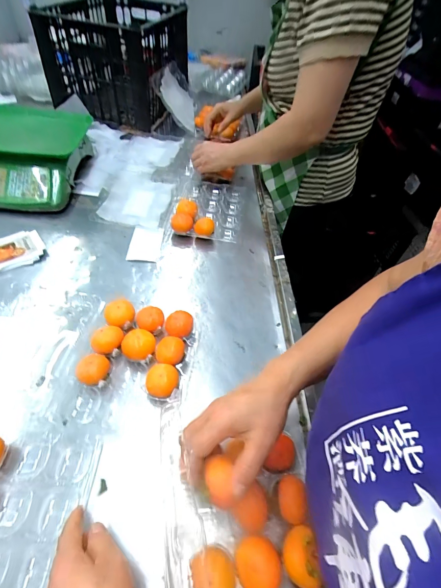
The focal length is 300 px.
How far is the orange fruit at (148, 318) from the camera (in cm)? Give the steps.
Edge pixels: (135, 319), (164, 319)
Physical size ≈ 5.2 cm
Apparent size = 164 - 135 = 29 px
Depth = focal length * physical size / apparent size = 300 * 5.2 / 29 = 53.8 cm
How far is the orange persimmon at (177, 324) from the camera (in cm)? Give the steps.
Edge pixels: (164, 324), (193, 324)
Physical size ≈ 5.0 cm
Apparent size = 193 - 164 = 29 px
Depth = focal length * physical size / apparent size = 300 * 5.0 / 29 = 51.7 cm
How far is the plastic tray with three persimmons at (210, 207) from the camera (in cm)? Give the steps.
Edge pixels: (174, 207), (241, 216)
Physical size ≈ 17.5 cm
Apparent size = sqrt((241 - 174)^2 + (216 - 207)^2) = 68 px
Depth = focal length * physical size / apparent size = 300 * 17.5 / 68 = 77.2 cm
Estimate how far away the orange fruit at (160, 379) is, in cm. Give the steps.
Edge pixels: (161, 363), (161, 399)
Physical size ≈ 5.5 cm
Apparent size = 399 - 363 = 36 px
Depth = focal length * physical size / apparent size = 300 * 5.5 / 36 = 45.8 cm
